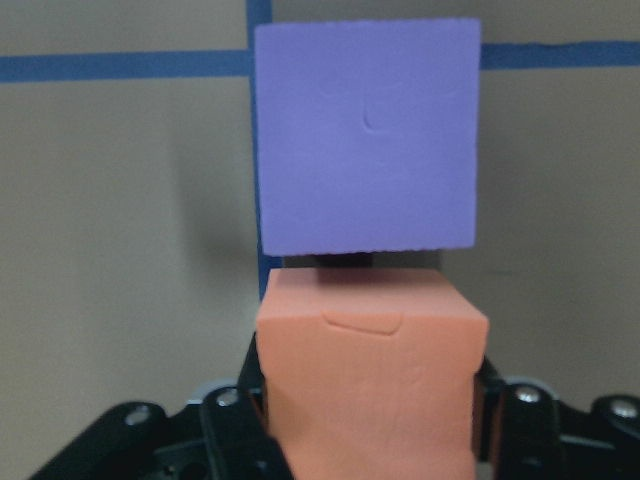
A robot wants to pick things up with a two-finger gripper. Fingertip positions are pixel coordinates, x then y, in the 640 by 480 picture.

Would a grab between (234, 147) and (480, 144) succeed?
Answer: Yes

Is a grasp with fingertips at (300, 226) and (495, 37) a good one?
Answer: No

